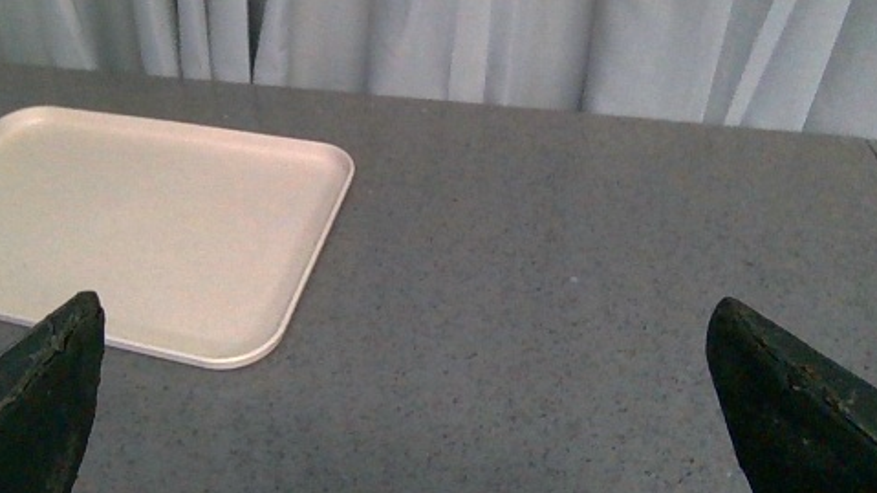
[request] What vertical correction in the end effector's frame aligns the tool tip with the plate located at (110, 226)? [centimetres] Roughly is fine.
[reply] down 23
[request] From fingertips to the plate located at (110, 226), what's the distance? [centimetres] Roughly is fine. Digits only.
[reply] 45
